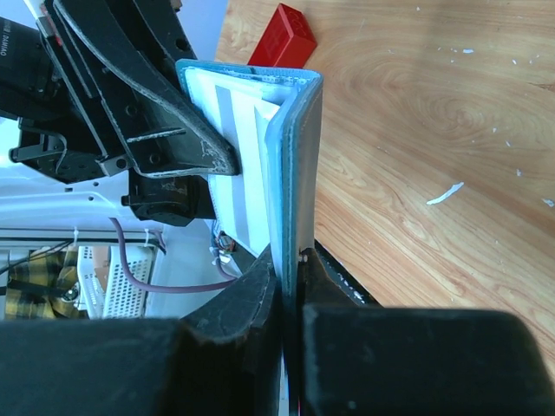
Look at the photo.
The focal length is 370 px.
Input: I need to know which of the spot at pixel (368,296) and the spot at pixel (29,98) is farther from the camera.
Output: spot at pixel (368,296)
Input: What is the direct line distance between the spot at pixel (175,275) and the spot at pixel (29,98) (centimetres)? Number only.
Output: 56.7
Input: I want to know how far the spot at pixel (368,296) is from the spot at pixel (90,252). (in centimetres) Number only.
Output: 100.8
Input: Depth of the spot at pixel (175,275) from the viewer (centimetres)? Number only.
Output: 79.0
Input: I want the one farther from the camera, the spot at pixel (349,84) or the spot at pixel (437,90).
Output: spot at pixel (349,84)
